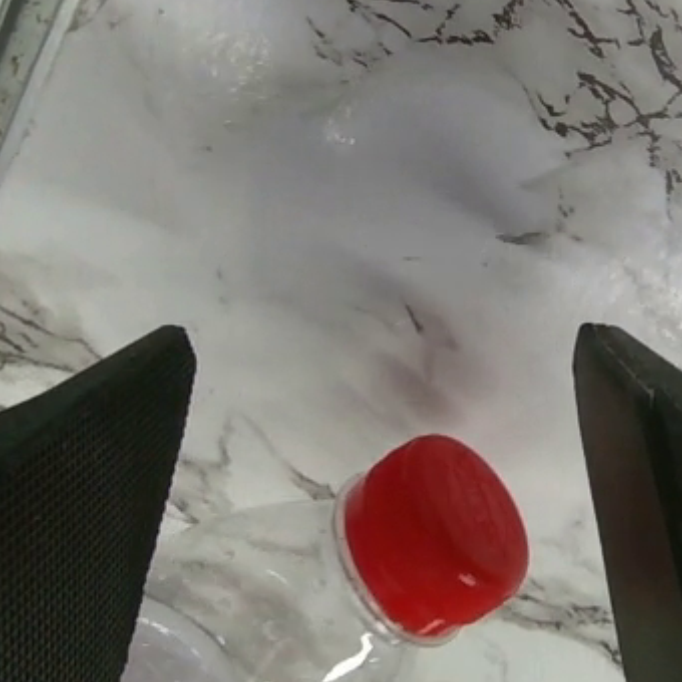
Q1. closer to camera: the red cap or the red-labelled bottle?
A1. The red cap

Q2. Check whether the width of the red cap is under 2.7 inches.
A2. Yes

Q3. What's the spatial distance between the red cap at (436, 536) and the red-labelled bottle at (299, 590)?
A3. 3.2 inches

